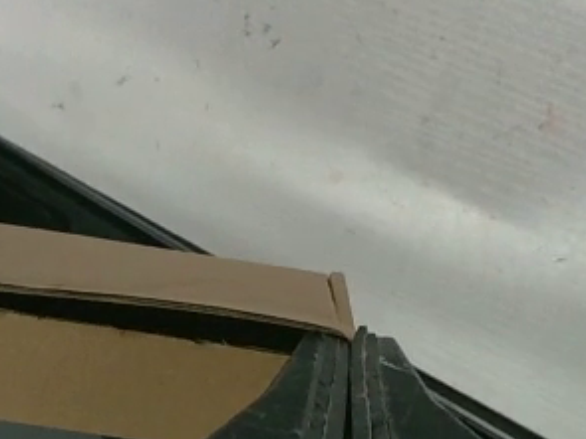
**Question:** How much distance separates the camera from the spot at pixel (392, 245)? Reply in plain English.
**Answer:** About 34.4 centimetres from the camera.

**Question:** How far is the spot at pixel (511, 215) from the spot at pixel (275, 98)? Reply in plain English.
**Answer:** The distance is about 12.2 centimetres.

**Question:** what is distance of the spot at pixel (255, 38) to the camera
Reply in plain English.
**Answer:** Its depth is about 36.0 centimetres.

